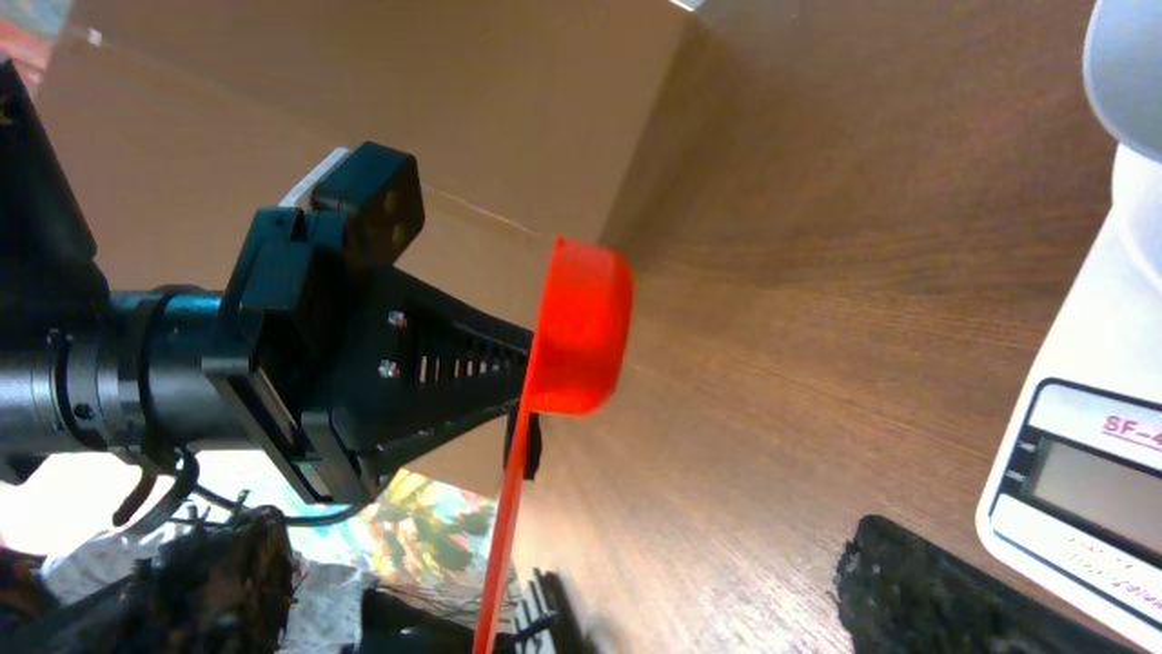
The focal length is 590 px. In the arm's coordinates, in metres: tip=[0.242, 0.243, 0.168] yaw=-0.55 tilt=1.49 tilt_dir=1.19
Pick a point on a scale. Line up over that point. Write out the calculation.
Scale: at (1072, 500)
Going straight down, the gripper lands: below the image
Gap right in the image ≈ 0.011 m
Gap up in the image ≈ 0.058 m
Image right, in the arm's axes = (cos(yaw), sin(yaw)) = (cos(-0.55), sin(-0.55)) = (0.853, -0.523)
Image up, in the arm's axes = (-sin(yaw), cos(yaw)) = (0.523, 0.853)
Move = gap right × image right + gap up × image up = 0.011 × (0.853, -0.523) + 0.058 × (0.523, 0.853) = (0.040, 0.044) m
Goal = tip + move = (0.242, 0.243) + (0.040, 0.044) = (0.282, 0.287) m
Length of the move = √(0.040² + 0.044²) = 0.059 m
Lined up before the move (within 0.02 m)? 0.059 ≥ 0.02, so no
